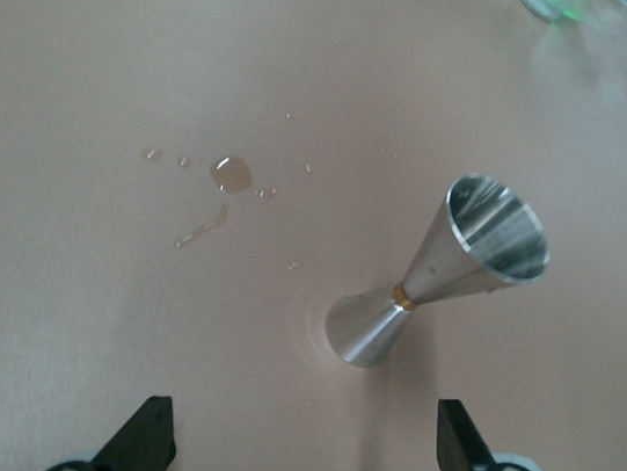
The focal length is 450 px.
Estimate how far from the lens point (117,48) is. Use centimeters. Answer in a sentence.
Point (117,48) is at a depth of 28.6 centimeters.
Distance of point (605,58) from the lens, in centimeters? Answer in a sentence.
From the lens, point (605,58) is about 72.0 centimeters away.
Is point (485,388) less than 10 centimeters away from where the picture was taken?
no
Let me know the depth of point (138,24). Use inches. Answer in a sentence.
Point (138,24) sits 12.0 inches from the camera.
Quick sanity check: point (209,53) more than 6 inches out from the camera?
yes
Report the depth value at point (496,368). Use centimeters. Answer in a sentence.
Point (496,368) appears at a camera distance of 28.0 centimeters.
